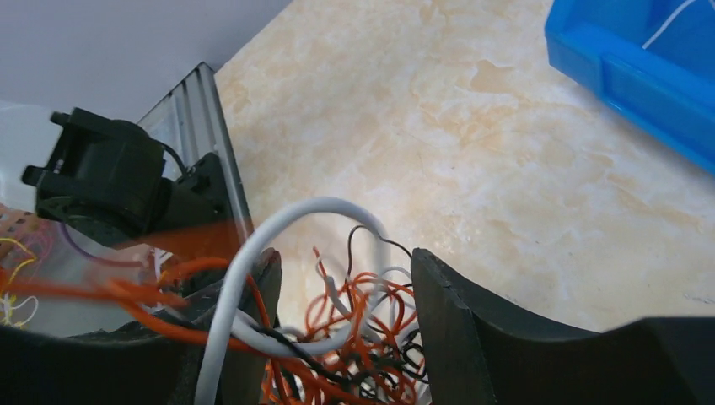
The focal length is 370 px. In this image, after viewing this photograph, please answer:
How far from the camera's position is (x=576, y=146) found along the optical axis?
8.94 inches

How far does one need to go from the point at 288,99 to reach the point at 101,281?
0.319m

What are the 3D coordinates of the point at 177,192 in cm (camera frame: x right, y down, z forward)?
(-16.3, -1.1, 32.9)

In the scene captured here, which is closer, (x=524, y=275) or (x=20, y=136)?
(x=524, y=275)

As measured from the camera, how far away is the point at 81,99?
53.2cm

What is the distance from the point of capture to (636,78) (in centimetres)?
17.5

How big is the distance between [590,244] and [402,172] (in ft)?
0.447

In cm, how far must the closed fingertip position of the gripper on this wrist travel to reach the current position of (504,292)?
11.7

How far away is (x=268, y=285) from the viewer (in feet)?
0.407

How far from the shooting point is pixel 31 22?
44.9 centimetres

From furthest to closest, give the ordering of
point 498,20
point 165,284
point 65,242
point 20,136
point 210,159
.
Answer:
1. point 65,242
2. point 210,159
3. point 165,284
4. point 498,20
5. point 20,136

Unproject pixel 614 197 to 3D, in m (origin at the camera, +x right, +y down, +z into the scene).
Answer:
(0.146, -0.005, 0.205)

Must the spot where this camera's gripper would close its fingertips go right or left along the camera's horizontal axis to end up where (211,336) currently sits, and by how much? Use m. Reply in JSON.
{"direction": "left", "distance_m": 0.026}

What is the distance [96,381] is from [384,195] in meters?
0.249

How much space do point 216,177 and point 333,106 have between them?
0.151m

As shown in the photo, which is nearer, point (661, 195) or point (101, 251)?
point (661, 195)

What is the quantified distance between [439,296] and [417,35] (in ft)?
0.997

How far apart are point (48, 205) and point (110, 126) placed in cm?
7.1

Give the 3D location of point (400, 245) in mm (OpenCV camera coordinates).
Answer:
(30, 29, 263)

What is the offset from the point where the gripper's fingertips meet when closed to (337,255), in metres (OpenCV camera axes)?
(-0.012, 0.019, 0.137)

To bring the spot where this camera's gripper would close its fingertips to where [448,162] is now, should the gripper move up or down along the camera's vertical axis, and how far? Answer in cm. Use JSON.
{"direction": "up", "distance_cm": 5.2}

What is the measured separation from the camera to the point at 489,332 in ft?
0.223

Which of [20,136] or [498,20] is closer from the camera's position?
[20,136]

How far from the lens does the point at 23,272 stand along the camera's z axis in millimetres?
562

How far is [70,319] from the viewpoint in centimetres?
44.3

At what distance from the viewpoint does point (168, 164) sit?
462 mm

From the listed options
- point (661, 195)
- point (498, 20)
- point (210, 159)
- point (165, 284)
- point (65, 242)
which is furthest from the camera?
point (65, 242)
